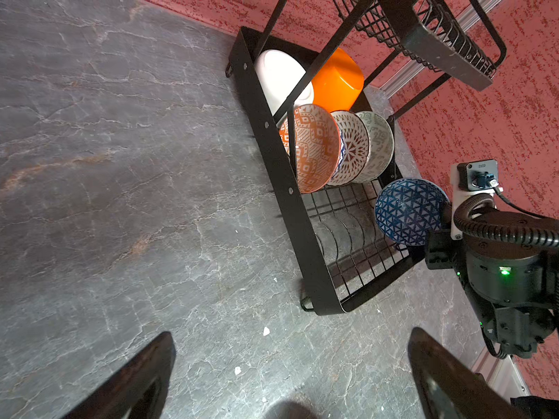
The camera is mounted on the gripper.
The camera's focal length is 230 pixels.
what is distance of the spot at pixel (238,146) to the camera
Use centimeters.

about 36.5 cm

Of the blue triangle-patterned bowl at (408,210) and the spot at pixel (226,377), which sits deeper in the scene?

the blue triangle-patterned bowl at (408,210)

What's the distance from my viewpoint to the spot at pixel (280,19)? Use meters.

about 0.473 m

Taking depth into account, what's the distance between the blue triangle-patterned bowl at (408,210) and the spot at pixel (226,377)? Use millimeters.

about 359 mm

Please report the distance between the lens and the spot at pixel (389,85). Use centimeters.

about 76.6 cm

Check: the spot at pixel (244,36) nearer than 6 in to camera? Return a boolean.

false

